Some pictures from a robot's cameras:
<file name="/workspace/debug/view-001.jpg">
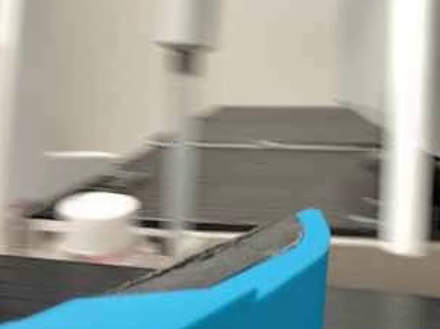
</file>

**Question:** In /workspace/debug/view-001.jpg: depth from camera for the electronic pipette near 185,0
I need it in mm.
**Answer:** 381mm

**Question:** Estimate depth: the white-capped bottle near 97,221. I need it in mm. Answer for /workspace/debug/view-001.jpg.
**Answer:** 415mm

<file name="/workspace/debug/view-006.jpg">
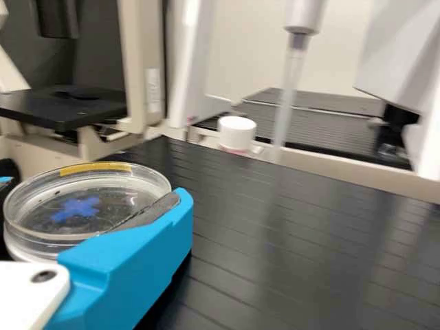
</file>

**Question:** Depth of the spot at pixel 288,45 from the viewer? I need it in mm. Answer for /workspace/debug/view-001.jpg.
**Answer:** 1045mm

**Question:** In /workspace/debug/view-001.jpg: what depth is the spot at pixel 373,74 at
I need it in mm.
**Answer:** 507mm

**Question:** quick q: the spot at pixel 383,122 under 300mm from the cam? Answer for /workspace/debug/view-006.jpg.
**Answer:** No

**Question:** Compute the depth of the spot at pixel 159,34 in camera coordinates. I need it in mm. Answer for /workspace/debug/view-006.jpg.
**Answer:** 373mm

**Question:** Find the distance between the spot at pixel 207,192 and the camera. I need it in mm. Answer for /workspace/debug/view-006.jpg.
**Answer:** 257mm

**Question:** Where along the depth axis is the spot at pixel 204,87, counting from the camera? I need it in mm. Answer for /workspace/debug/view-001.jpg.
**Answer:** 1101mm

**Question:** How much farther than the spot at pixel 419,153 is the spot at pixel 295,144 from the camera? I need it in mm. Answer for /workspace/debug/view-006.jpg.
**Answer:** 115mm

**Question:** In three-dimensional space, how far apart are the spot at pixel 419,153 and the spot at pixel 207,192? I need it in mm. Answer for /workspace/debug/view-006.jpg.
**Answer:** 192mm

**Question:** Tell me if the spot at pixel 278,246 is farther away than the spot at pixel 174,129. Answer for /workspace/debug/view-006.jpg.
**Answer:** No

